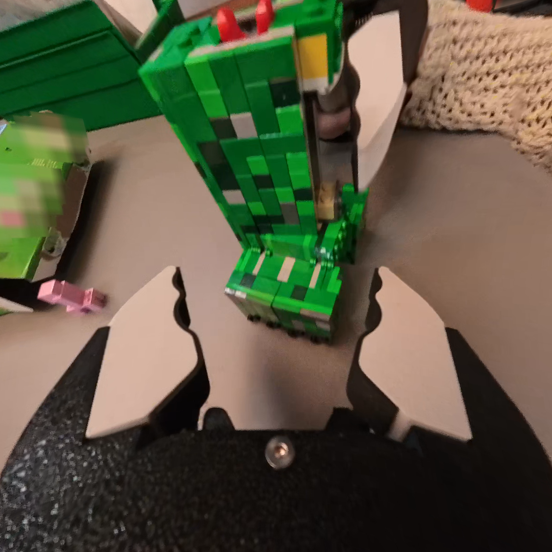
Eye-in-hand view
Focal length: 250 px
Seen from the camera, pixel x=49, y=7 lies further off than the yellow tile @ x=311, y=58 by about 21 cm.
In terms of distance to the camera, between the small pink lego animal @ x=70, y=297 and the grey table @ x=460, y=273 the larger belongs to the small pink lego animal.
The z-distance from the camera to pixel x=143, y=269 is 24 cm.
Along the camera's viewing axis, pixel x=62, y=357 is 21 cm out.
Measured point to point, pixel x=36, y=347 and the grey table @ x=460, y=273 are 35 cm apart.
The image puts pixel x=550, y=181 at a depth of 19 cm.
